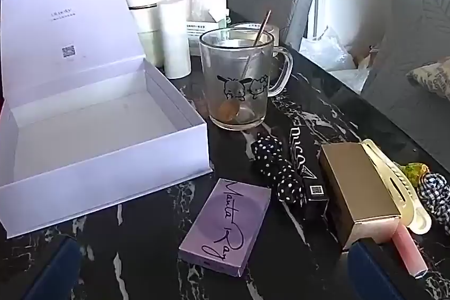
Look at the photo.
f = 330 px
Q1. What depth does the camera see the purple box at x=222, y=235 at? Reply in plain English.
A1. 24.9 cm.

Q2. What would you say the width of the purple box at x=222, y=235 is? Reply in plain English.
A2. It measures about 5.2 cm.

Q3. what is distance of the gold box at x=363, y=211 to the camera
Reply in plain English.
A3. It's roughly 22.8 cm from the lens.

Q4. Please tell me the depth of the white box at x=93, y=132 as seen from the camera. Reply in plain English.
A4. The camera is 40.8 cm from the white box at x=93, y=132.

